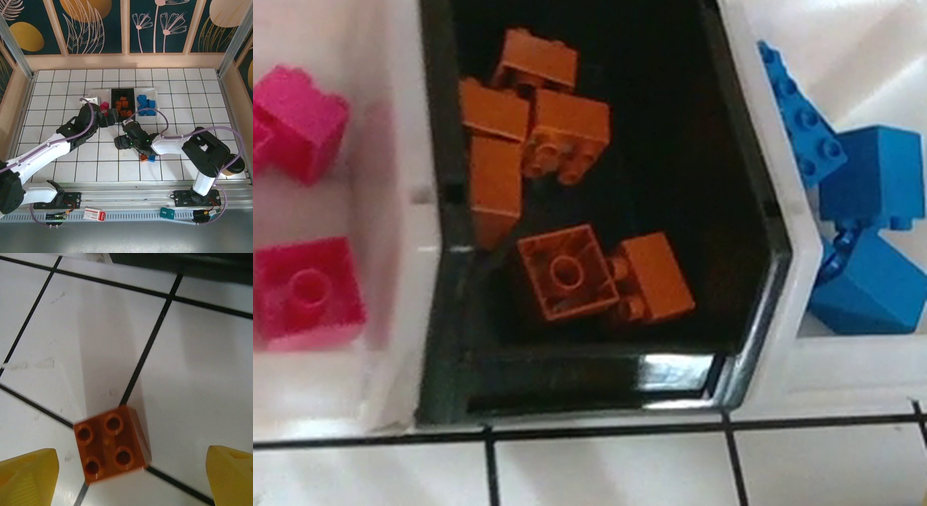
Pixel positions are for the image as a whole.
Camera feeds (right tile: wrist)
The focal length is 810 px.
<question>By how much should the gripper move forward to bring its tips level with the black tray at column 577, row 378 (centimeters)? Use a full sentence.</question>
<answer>The approach-axis offset between the TCP and the black tray at column 577, row 378 is 14.4 cm.</answer>
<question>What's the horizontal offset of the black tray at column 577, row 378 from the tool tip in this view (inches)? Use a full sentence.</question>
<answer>The off-center distance of the black tray at column 577, row 378 from the gripper centerline is 0.8 in to the right.</answer>
